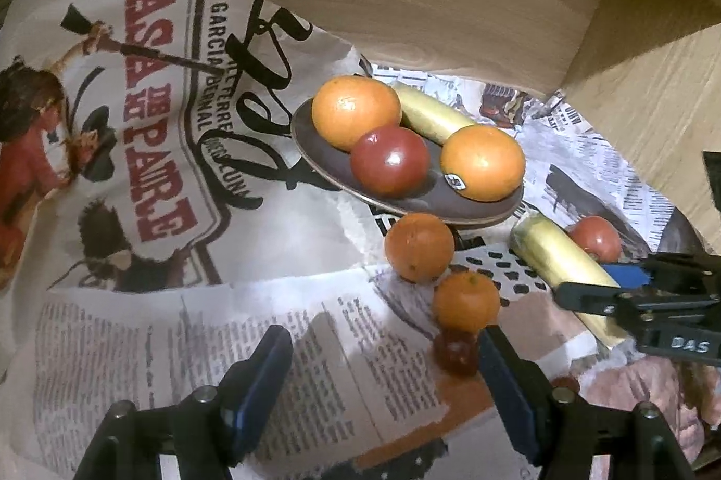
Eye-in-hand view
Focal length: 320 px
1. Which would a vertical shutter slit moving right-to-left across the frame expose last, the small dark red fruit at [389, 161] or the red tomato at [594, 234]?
the small dark red fruit
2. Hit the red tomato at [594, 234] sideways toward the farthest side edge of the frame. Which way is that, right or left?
left
